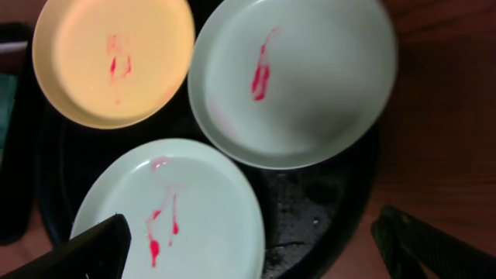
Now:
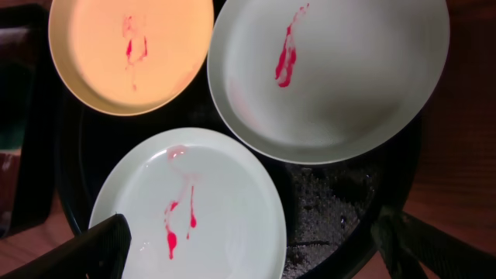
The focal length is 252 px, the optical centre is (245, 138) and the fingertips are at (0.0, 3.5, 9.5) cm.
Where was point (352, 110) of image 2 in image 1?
[321, 119]
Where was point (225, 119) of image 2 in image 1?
[205, 130]
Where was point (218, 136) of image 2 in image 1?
[199, 146]
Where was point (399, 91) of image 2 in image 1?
[359, 102]
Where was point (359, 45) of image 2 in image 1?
[325, 62]
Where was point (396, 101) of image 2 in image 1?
[357, 111]
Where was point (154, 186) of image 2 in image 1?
[137, 196]
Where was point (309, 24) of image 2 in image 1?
[281, 43]
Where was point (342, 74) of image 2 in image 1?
[311, 87]
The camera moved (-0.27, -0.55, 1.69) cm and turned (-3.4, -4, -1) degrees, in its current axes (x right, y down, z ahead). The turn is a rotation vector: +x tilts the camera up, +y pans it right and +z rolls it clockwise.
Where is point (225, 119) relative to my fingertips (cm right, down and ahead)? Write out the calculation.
Same point in image 1: (205, 130)
Lens distortion: small
Without the rotation = (205, 130) rotated by (3.4, 4, 1) degrees = (223, 115)
Disparity in y = 115 − 119 = -4 px, too small to triangulate
Estimated depth ≈ 22.1 cm
Right of the camera = (x − centre x) × depth / focal length = (225 − 245) × 22.1 / 252 = -1.8 cm
Down from the camera = (y − centre y) × depth / focal length = (119 − 138) × 22.1 / 252 = -1.7 cm
From the fingertips = (right, down, depth) − fingertips = (-1.8, -1.7, 22.1) − (0.0, 3.5, 9.5) = (-1.8, -5.2, 12.6) cm
Between the fingers? no
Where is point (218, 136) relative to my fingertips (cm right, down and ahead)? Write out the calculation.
Same point in image 1: (199, 146)
Lens distortion: small
Without the rotation = (199, 146) rotated by (3.4, 4, 1) degrees = (217, 130)
Disparity in y = 130 − 136 = -6 px, too small to triangulate
Estimated depth ≈ 22.4 cm
Right of the camera = (x − centre x) × depth / focal length = (218 − 245) × 22.4 / 252 = -2.4 cm
Down from the camera = (y − centre y) × depth / focal length = (136 − 138) × 22.4 / 252 = -0.2 cm
From the fingertips = (right, down, depth) − fingertips = (-2.4, -0.2, 22.4) − (0.0, 3.5, 9.5) = (-2.4, -3.7, 12.9) cm
Between the fingers? no
